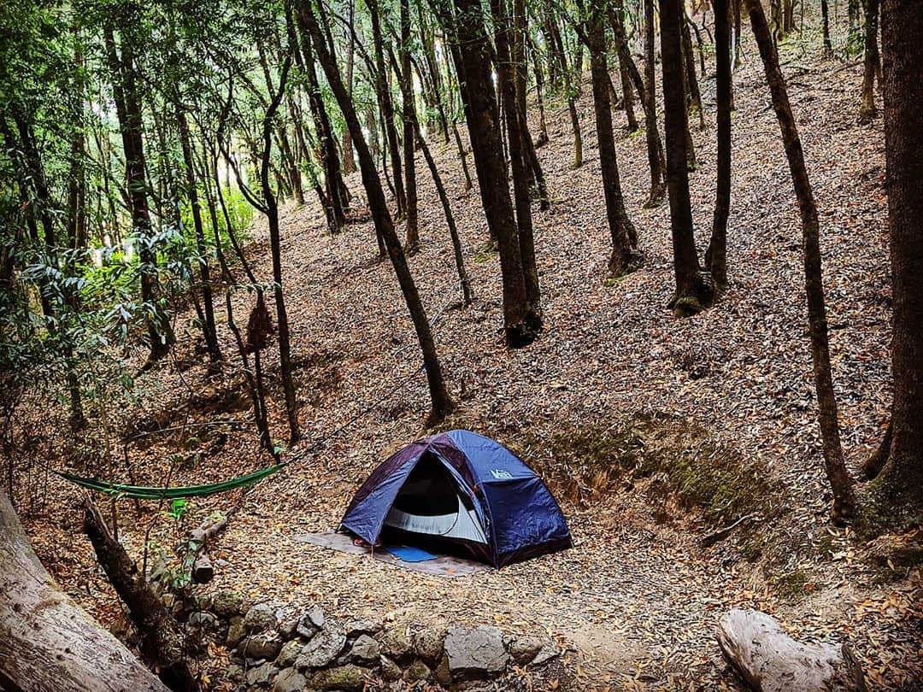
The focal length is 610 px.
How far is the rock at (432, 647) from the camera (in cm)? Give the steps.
Edges: (433, 627), (433, 662)
True size ≈ 29.4 cm
Apparent size = 662 - 627 = 35 px
Distance = focal length · true size / apparent size = 610 · 29.4 / 35 = 512.4 cm
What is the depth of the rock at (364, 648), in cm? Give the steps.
Edges: (348, 652), (380, 652)
True size ≈ 26.8 cm
Apparent size = 380 - 348 = 32 px
Distance = focal length · true size / apparent size = 610 · 26.8 / 32 = 510.9 cm
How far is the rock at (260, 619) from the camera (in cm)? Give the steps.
Edges: (244, 617), (277, 617)
True size ≈ 31.1 cm
Apparent size = 277 - 244 = 33 px
Distance = focal length · true size / apparent size = 610 · 31.1 / 33 = 574.9 cm
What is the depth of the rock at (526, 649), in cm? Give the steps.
Edges: (508, 647), (543, 647)
True size ≈ 27.3 cm
Apparent size = 543 - 508 = 35 px
Distance = focal length · true size / apparent size = 610 · 27.3 / 35 = 475.8 cm
